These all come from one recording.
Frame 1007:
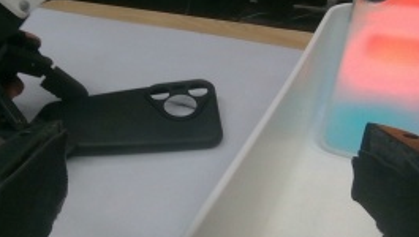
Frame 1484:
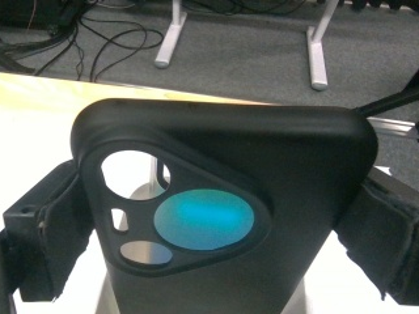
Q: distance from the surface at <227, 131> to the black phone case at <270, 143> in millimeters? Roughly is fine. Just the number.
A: 11
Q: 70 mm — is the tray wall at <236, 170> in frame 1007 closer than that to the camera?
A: No.
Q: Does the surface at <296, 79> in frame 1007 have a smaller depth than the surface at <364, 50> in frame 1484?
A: Yes.
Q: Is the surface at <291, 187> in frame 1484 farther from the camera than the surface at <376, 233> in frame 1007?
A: No.
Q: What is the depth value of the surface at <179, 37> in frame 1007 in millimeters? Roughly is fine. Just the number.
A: 459
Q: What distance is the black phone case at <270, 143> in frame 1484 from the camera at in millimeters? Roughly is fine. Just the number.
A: 71
